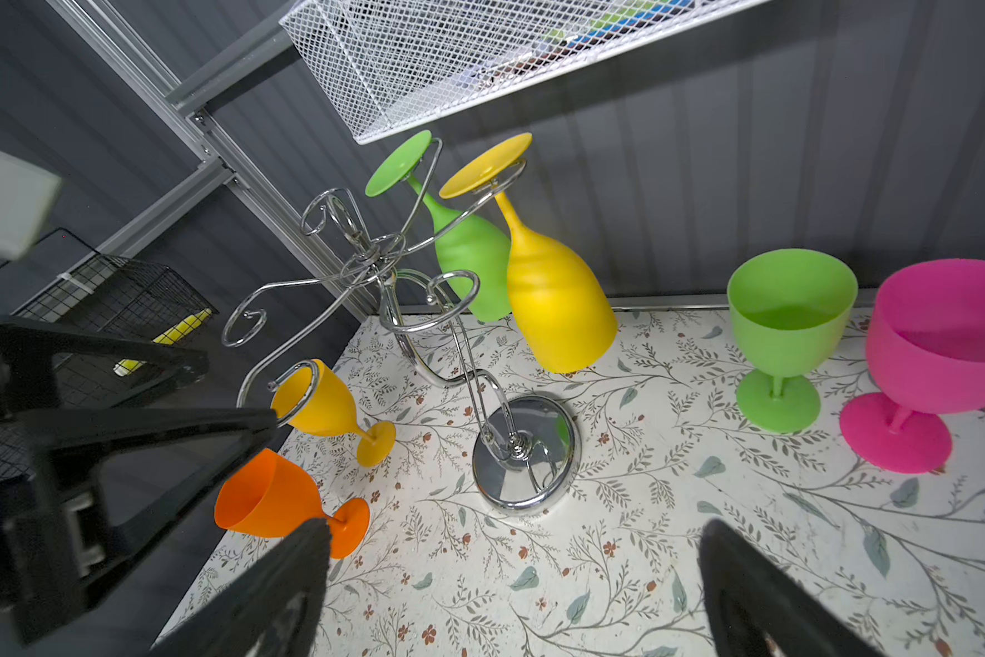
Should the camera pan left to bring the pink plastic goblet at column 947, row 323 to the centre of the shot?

No

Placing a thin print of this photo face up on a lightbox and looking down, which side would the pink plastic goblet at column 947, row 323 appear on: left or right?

Right

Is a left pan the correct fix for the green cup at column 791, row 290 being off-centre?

No

